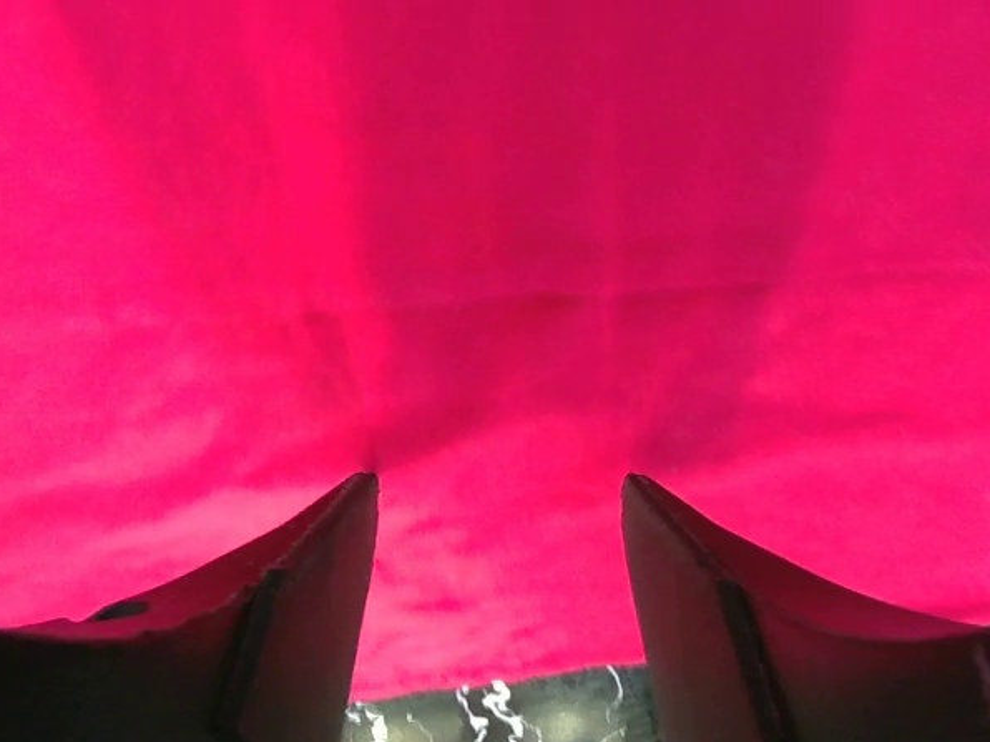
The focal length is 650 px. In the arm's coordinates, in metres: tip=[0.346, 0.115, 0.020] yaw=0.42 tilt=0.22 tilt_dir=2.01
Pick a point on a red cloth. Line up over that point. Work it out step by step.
Red cloth: pixel (515, 253)
Going straight down, the gripper lands at: (497, 461)
Gap right in the picture ~ 0.004 m
Gap up in the picture ~ 0.053 m
Picture right, in the arm's axes = (cos(yaw), sin(yaw)) = (cos(0.42), sin(0.42)) = (0.913, 0.408)
Picture up, in the arm's axes = (-sin(yaw), cos(yaw)) = (-0.408, 0.913)
Move = gap right * picture right + gap up * picture up = 0.004 * (0.913, 0.408) + 0.053 * (-0.408, 0.913) = (-0.018, 0.050) m
Target = tip + move = (0.346, 0.115) + (-0.018, 0.050) = (0.328, 0.165) m
Distance to move = sqrt((-0.018)**2 + 0.050**2) = 0.053 m
Lined up before moving (within 0.02 m)? 0.053 >= 0.02, so no
